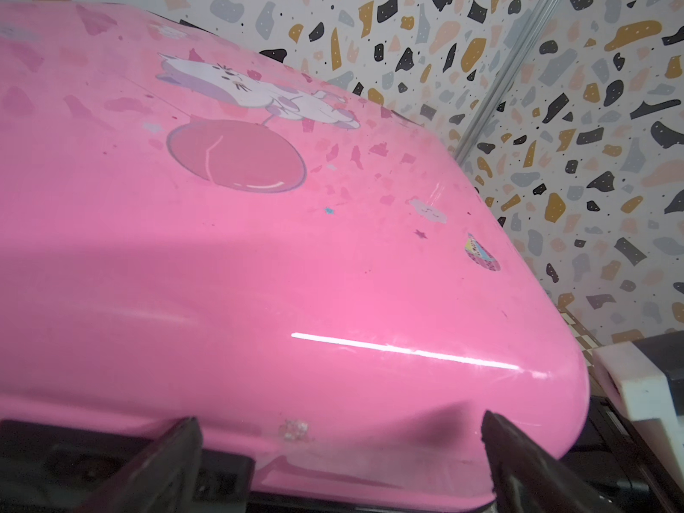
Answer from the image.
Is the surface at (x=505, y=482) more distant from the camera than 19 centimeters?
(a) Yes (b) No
b
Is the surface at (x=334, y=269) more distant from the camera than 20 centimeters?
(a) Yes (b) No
b
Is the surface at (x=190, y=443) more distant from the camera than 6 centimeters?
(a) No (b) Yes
b
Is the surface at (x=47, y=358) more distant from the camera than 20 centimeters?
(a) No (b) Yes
a
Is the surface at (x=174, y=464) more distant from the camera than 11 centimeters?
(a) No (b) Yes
a
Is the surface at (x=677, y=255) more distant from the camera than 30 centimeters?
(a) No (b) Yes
b
